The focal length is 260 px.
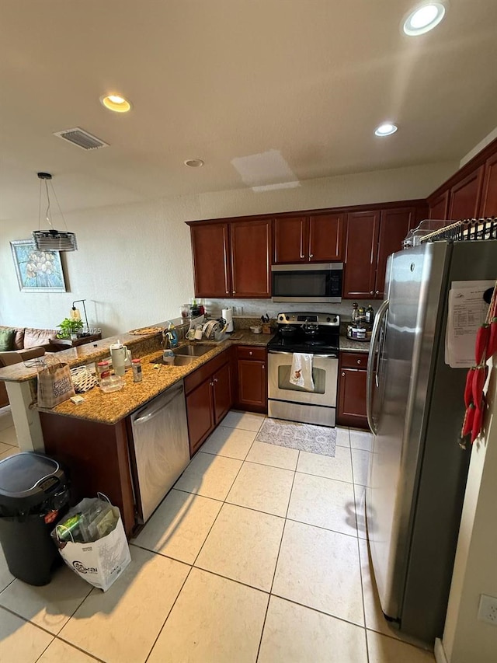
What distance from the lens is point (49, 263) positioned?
4.62 meters

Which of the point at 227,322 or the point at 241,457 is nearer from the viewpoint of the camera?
the point at 241,457

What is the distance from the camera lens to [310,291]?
291 cm

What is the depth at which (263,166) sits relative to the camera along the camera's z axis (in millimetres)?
2662

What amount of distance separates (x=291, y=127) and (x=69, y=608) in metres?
3.22

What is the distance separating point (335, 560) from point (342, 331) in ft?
7.16

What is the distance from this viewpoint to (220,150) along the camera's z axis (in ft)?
7.48

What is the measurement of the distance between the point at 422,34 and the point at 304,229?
5.41 ft

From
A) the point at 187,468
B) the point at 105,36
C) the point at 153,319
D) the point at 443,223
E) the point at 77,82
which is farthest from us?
the point at 153,319

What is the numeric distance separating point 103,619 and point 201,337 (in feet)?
6.90

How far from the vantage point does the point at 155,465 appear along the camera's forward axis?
1.77 m

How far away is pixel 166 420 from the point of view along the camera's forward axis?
1855 millimetres

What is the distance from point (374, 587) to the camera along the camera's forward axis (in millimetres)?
1393

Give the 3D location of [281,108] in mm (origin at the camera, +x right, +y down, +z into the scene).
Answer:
(219, -1476, 1729)

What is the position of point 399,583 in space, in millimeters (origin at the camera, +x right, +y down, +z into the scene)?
(670, 1116, 1158)

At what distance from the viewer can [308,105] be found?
5.57ft

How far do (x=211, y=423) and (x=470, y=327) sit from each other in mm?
2230

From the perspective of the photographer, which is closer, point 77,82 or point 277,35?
point 277,35

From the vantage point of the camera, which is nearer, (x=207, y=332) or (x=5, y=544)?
(x=5, y=544)

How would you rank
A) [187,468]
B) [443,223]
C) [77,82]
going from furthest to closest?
[187,468] → [443,223] → [77,82]

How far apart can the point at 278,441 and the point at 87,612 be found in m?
1.73

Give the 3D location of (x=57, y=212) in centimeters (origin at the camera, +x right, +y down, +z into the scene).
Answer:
(-312, -194, 426)

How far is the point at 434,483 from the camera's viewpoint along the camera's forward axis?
102 cm
